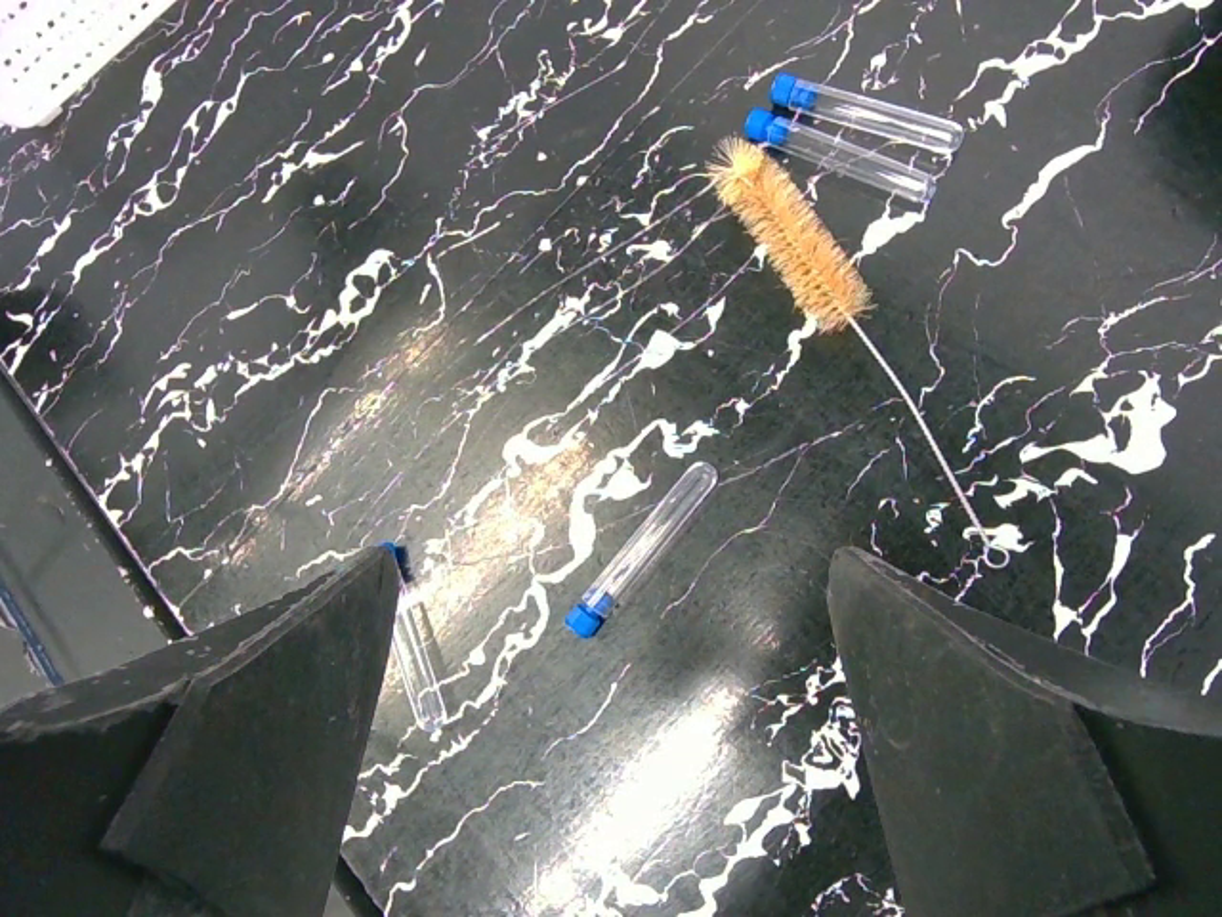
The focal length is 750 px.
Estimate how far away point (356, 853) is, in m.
0.319
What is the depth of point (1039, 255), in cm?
30.2
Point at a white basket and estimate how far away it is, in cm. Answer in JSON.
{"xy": [58, 42], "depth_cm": 45.8}
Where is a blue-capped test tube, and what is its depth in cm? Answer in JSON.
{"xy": [673, 514], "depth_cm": 31.4}
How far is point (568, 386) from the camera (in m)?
0.340
